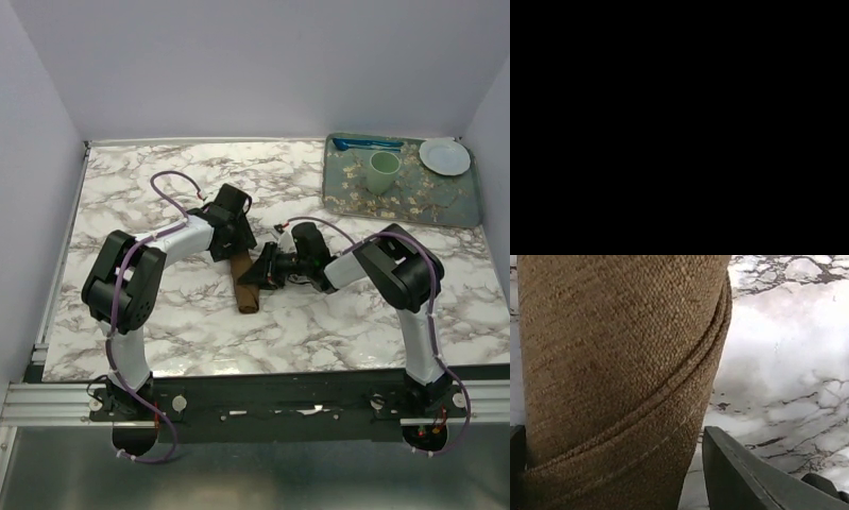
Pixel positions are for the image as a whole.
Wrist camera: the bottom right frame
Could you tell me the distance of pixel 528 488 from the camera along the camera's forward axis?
12.8 cm

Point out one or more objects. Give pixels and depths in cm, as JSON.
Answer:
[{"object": "napkin", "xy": [618, 322], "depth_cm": 10.8}]

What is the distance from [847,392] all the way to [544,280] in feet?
0.475

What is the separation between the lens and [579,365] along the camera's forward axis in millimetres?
112

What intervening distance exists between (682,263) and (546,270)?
3.3 centimetres

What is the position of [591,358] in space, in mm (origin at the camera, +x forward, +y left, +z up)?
(111, 22, 6)

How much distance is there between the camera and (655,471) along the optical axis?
130 millimetres

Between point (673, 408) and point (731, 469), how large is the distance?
0.023 meters

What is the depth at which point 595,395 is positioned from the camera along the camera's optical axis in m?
0.116

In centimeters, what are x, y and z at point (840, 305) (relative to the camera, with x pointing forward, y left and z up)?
(17.9, -6.2, 3.0)

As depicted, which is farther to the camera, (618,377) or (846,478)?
(846,478)

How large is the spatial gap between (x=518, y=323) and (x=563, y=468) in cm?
4.7

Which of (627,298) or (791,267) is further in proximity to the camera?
(791,267)

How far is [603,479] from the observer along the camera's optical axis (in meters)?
0.125

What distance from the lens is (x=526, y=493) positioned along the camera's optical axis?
130 millimetres

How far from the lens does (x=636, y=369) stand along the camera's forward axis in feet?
0.375

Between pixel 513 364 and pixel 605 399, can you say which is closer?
pixel 605 399

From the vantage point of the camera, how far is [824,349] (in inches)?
7.28
